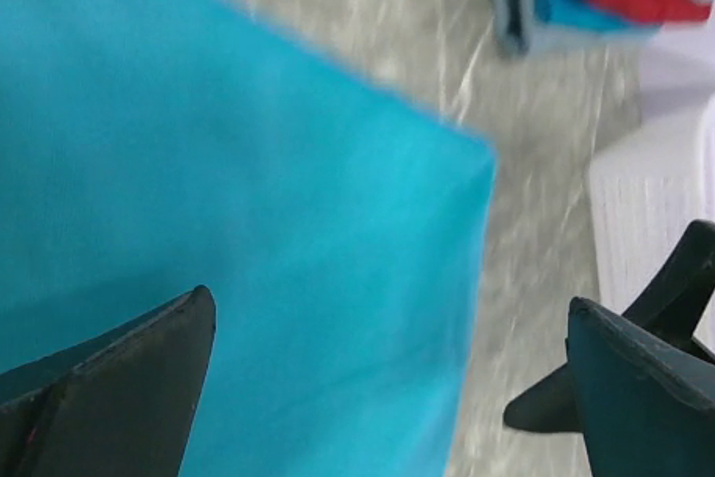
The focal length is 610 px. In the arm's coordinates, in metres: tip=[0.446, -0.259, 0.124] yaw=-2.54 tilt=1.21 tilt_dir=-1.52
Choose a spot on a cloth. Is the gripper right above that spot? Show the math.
Cloth: at (149, 216)
Where the gripper would land: (169, 292)
Offset right in the image ≈ -0.008 m
Offset up in the image ≈ 0.025 m
Image right, in the arm's axes = (cos(yaw), sin(yaw)) = (cos(-2.54), sin(-2.54)) = (-0.824, -0.566)
Image up, in the arm's axes = (-sin(yaw), cos(yaw)) = (0.566, -0.824)
Move = offset right · image right + offset up · image up = -0.008 · (-0.824, -0.566) + 0.025 · (0.566, -0.824) = (0.021, -0.016) m
Goal = tip + move = (0.446, -0.259) + (0.021, -0.016) = (0.467, -0.275) m
Length of the move = √(0.021² + (-0.016)²) = 0.026 m
Lined up (within 0.02 m)? 0.026 ≥ 0.02, so no
